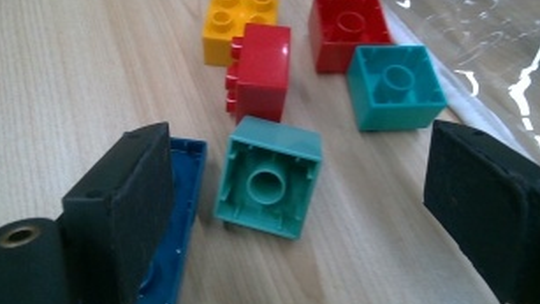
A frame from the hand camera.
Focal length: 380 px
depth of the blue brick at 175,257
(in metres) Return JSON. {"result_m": 0.126}
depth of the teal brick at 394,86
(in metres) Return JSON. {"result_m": 0.156}
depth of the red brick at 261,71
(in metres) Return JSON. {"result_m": 0.143}
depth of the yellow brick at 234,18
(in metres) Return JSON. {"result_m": 0.173}
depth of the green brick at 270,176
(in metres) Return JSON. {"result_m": 0.139}
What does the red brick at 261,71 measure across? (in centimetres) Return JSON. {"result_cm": 2.3}
